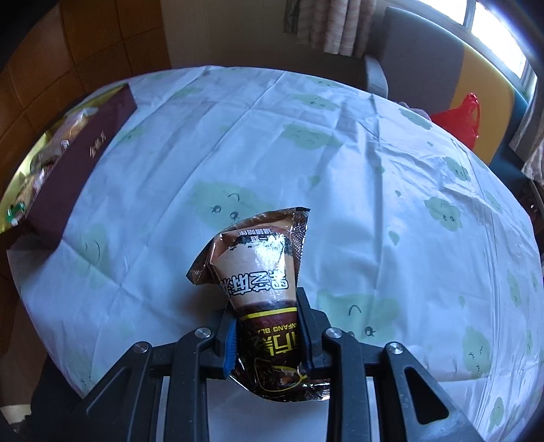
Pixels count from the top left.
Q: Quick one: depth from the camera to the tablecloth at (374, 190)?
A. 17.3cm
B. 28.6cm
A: A. 17.3cm
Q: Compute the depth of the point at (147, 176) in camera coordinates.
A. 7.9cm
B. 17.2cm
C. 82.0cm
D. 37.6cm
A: B. 17.2cm
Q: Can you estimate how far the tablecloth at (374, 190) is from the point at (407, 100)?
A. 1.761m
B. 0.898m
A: B. 0.898m
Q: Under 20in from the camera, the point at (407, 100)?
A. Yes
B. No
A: B. No
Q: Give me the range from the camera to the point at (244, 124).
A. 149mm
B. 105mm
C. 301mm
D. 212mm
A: D. 212mm
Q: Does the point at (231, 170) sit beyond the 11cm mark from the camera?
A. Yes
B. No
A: A. Yes
